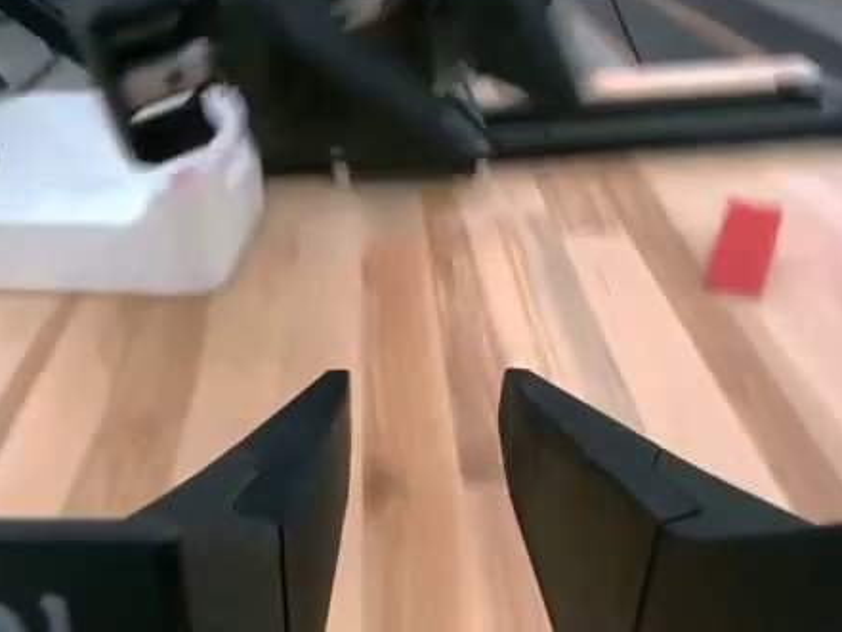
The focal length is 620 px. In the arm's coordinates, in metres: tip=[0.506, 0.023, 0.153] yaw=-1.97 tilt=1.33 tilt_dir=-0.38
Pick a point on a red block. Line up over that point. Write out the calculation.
Red block: at (739, 260)
Going straight down, the gripper lands: below the image
Gap right in the image ≈ 0.196 m
Gap up in the image ≈ 0.229 m
Image right, in the arm's axes = (cos(yaw), sin(yaw)) = (cos(-1.97), sin(-1.97)) = (-0.389, -0.921)
Image up, in the arm's axes = (-sin(yaw), cos(yaw)) = (0.921, -0.389)
Move = gap right * image right + gap up * image up = 0.196 * (-0.389, -0.921) + 0.229 * (0.921, -0.389) = (0.135, -0.270) m
Target = tip + move = (0.506, 0.023) + (0.135, -0.270) = (0.641, -0.247) m
Length of the move = sqrt(0.135^2 + (-0.270)^2) = 0.302 m
Already lined up (within 0.02 m)? 0.302 >= 0.02, so no
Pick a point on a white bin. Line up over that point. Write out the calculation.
White bin: at (75, 218)
Going straight down, the gripper lands: below the image
Gap right in the image ≈ -0.187 m
Gap up in the image ≈ 0.240 m
Image right, in the arm's axes = (cos(yaw), sin(yaw)) = (cos(-1.97), sin(-1.97)) = (-0.389, -0.921)
Image up, in the arm's axes = (-sin(yaw), cos(yaw)) = (0.921, -0.389)
Move = gap right * image right + gap up * image up = -0.187 * (-0.389, -0.921) + 0.240 * (0.921, -0.389) = (0.294, 0.079) m
Target = tip + move = (0.506, 0.023) + (0.294, 0.079) = (0.800, 0.102) m
Length of the move = sqrt(0.294^2 + 0.079^2) = 0.304 m
Already lined up (within 0.02 m)? 0.304 >= 0.02, so no
